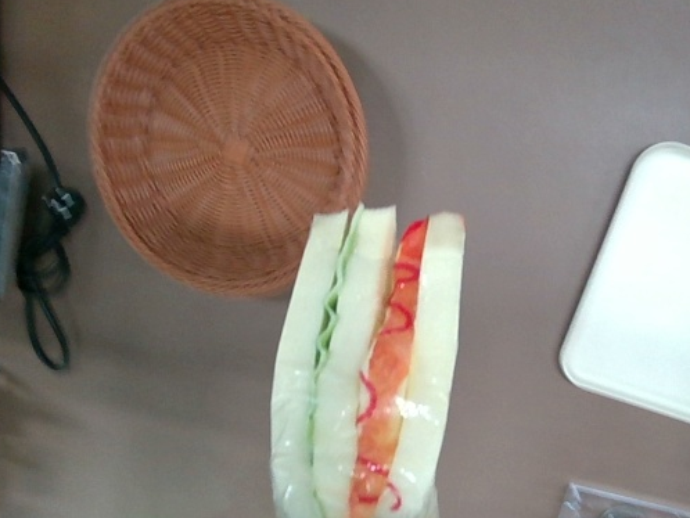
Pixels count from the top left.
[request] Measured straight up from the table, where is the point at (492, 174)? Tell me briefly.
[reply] It's 0.0 cm up.
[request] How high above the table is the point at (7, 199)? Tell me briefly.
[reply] It's 8.3 cm up.
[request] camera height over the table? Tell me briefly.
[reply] It's 57.3 cm up.
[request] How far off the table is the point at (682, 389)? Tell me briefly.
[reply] Its height is 0.0 cm.
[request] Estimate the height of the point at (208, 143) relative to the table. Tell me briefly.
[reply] Its height is 1.7 cm.
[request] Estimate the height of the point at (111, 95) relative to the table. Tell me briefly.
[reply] Its height is 4.5 cm.
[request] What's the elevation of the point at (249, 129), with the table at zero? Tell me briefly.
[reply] Its height is 1.8 cm.
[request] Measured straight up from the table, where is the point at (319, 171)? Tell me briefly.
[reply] It's 1.8 cm up.
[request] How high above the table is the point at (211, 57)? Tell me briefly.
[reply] Its height is 2.4 cm.
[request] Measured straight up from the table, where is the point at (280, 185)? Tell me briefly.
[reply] Its height is 1.7 cm.
